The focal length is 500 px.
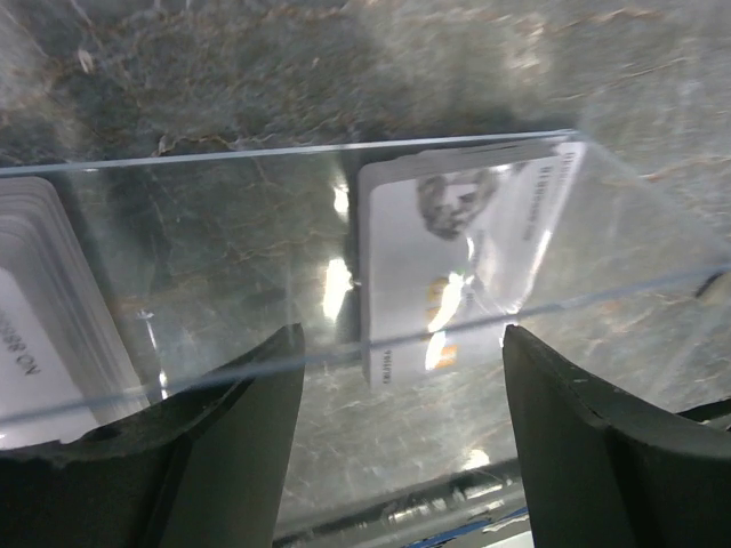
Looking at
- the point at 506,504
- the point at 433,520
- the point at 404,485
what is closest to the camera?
the point at 404,485

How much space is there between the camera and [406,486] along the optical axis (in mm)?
282

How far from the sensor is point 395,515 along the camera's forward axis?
0.30 metres

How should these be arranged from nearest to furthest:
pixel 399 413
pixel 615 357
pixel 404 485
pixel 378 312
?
pixel 378 312, pixel 399 413, pixel 615 357, pixel 404 485

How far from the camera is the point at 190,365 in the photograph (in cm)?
16.0

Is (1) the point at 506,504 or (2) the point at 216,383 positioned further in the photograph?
(1) the point at 506,504

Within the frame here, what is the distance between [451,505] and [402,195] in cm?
27.0

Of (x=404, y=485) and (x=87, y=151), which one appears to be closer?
(x=87, y=151)

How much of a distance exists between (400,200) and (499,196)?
0.03 meters

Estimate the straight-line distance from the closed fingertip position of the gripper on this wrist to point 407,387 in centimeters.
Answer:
6.6

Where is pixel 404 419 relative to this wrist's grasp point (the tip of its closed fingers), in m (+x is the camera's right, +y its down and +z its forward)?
(0.007, 0.048, 0.078)

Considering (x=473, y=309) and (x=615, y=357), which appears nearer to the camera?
(x=473, y=309)

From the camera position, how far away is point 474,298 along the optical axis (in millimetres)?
157

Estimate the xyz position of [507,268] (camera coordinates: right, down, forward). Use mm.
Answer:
(44, -2, 151)

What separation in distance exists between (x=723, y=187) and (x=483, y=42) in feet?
0.43

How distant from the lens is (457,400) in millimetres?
229

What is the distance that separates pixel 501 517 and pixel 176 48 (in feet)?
1.27

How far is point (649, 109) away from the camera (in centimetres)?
14.3

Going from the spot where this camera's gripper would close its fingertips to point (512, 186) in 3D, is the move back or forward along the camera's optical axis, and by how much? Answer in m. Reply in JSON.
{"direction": "back", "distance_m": 0.021}

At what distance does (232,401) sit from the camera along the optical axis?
0.09 m

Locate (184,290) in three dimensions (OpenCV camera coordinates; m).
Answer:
(-0.049, 0.005, 0.139)

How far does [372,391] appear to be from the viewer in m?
0.20

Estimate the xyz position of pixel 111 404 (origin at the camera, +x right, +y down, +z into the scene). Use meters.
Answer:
(-0.064, 0.033, 0.131)

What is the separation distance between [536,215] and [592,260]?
0.06m

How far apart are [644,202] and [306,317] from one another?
12.8cm

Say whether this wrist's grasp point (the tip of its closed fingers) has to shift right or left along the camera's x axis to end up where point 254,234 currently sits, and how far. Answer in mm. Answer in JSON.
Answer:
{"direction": "left", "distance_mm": 41}

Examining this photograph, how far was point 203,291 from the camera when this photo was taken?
0.464ft
